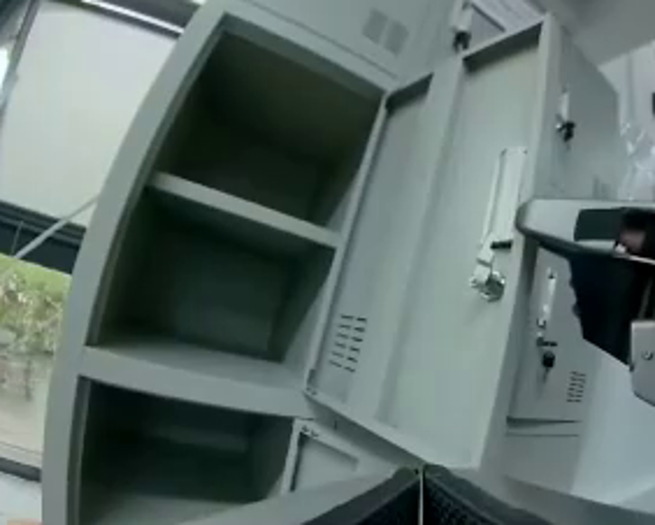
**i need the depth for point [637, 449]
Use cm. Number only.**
56.9

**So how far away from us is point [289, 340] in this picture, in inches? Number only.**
24.5

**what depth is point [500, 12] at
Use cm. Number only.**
57.5

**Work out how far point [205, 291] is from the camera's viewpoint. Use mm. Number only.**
750

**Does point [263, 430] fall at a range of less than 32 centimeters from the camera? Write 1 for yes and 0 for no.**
0

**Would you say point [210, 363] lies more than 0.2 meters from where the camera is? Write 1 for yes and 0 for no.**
1

